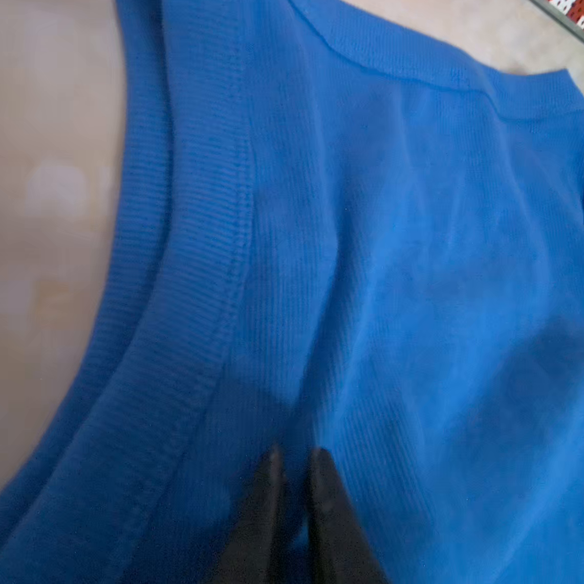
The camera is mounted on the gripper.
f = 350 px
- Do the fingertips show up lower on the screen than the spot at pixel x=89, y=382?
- Yes.
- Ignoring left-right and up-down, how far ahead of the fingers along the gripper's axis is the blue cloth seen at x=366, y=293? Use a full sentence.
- In the gripper's forward direction, the gap from the tips to the blue cloth seen at x=366, y=293 measures 0.034 meters.
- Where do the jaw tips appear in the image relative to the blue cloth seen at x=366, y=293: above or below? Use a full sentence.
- The jaw tips appear below the blue cloth seen at x=366, y=293 in the image.
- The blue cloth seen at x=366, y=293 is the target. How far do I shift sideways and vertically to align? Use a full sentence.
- Getting the TCP in line with the blue cloth seen at x=366, y=293 takes 0.025 meters to the right and 0.033 meters up.
